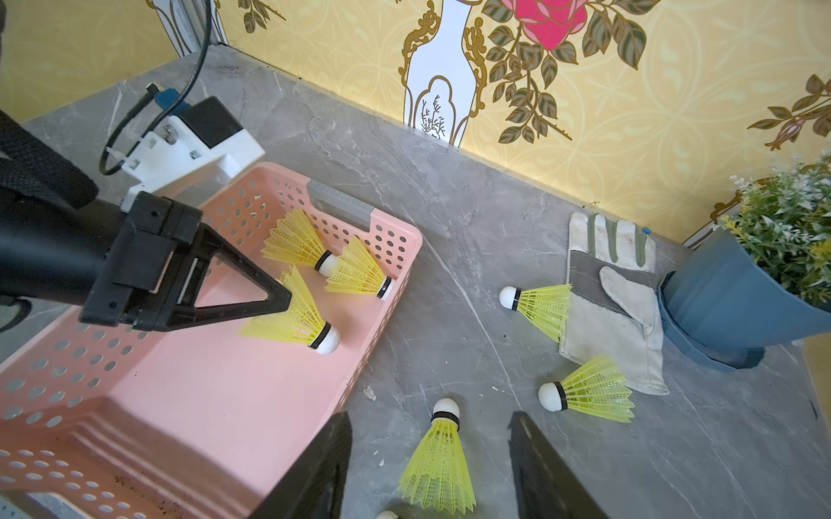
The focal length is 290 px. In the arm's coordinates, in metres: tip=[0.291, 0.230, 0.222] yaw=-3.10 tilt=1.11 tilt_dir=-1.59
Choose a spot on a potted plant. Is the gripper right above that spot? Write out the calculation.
Potted plant: pixel (745, 298)
Going straight down, the gripper lands at: (394, 472)
Gap right in the image ≈ 0.356 m
Gap up in the image ≈ 0.143 m
Image right, in the arm's axes = (cos(yaw), sin(yaw)) = (cos(-3.10), sin(-3.10)) = (-0.999, -0.042)
Image up, in the arm's axes = (-sin(yaw), cos(yaw)) = (0.042, -0.999)
Move = gap right × image right + gap up × image up = 0.356 × (-0.999, -0.042) + 0.143 × (0.042, -0.999) = (-0.350, -0.158) m
Goal = tip + move = (0.291, 0.230) + (-0.350, -0.158) = (-0.059, 0.072) m
Length of the move = √((-0.350)² + (-0.158)²) = 0.384 m
Lined up (within 0.02 m)? 0.384 ≥ 0.02, so no
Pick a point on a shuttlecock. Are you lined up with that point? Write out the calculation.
Shuttlecock: pixel (593, 392)
Going straight down, the gripper lands at: (394, 472)
Gap right in the image ≈ 0.192 m
Gap up in the image ≈ 0.063 m
Image right, in the arm's axes = (cos(yaw), sin(yaw)) = (cos(-3.10), sin(-3.10)) = (-0.999, -0.042)
Image up, in the arm's axes = (-sin(yaw), cos(yaw)) = (0.042, -0.999)
Move = gap right × image right + gap up × image up = 0.192 × (-0.999, -0.042) + 0.063 × (0.042, -0.999) = (-0.189, -0.071) m
Goal = tip + move = (0.291, 0.230) + (-0.189, -0.071) = (0.102, 0.159) m
Length of the move = √((-0.189)² + (-0.071)²) = 0.202 m
Lined up (within 0.02 m)? 0.202 ≥ 0.02, so no
